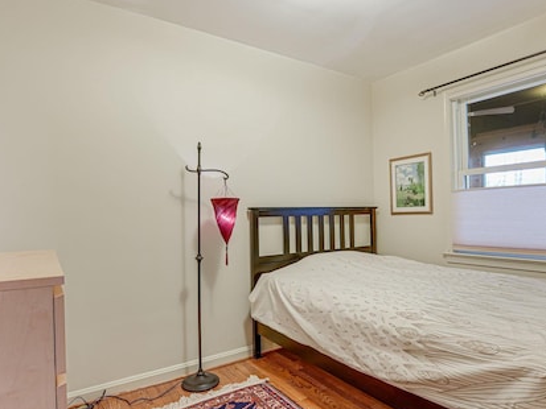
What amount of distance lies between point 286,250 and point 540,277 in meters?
1.90

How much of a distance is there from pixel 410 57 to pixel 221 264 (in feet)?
8.18

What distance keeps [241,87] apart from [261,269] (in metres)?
1.50

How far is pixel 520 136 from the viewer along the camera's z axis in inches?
111

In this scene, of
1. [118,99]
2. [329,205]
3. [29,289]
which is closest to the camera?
[29,289]

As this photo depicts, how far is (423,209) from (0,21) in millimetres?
3414

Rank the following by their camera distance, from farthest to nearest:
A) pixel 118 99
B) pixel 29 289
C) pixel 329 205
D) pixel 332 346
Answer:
pixel 329 205 > pixel 118 99 > pixel 332 346 > pixel 29 289

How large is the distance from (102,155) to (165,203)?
20.4 inches

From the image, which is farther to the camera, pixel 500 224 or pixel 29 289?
pixel 500 224

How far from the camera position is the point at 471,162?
10.3 feet

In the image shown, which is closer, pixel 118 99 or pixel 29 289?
pixel 29 289

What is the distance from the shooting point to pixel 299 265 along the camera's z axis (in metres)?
2.91

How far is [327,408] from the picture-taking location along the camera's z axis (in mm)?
2127

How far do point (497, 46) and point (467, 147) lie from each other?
805 mm

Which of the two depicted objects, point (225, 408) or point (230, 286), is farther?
point (230, 286)

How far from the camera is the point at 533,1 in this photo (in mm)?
2446

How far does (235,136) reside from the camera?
117 inches

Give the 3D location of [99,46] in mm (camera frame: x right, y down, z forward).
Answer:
(-1134, -1032, 2441)

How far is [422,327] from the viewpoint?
167 centimetres

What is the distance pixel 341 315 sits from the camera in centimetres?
204

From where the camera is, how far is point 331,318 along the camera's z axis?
2.11 meters

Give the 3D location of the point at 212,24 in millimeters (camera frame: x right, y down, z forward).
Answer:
(-446, -1325, 2731)

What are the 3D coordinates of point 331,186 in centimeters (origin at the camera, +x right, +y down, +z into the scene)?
(57, -17, 354)
